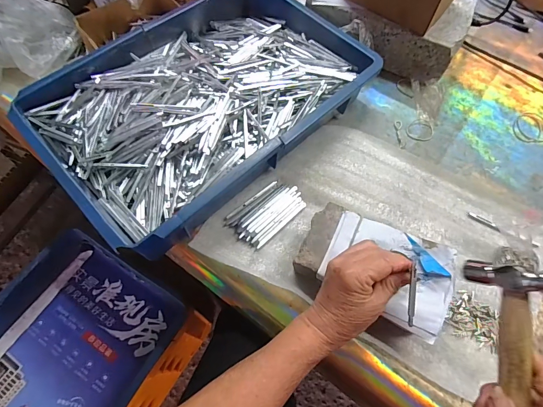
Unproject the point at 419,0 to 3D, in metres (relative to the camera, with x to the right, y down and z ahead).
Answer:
(0.204, -0.280, 0.459)

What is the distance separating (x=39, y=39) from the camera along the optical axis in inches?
21.44

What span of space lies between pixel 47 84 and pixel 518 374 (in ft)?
1.898

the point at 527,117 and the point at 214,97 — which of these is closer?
the point at 214,97

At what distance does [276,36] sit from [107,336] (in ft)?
1.939

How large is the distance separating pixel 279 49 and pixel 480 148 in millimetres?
335

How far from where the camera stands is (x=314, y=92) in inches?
18.90

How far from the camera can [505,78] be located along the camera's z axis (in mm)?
562

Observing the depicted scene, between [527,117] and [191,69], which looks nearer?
[191,69]

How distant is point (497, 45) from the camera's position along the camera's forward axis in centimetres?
59.4

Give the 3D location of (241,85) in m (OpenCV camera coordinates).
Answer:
(-0.042, -0.167, 0.476)

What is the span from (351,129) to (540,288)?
1.017ft

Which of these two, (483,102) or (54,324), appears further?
(54,324)

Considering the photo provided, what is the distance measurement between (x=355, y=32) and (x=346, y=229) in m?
0.315

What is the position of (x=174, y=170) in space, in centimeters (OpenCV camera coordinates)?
(-12.8, -4.4, 44.5)

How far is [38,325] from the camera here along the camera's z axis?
613mm

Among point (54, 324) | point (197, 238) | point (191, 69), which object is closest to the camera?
point (197, 238)

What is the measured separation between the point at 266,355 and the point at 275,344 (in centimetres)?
1.3

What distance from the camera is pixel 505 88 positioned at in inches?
21.78

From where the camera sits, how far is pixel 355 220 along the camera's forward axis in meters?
0.404

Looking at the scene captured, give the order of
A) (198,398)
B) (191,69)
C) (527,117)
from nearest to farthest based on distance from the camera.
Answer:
(198,398), (191,69), (527,117)

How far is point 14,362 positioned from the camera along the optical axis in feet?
1.919

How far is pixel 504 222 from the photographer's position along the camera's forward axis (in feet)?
1.330
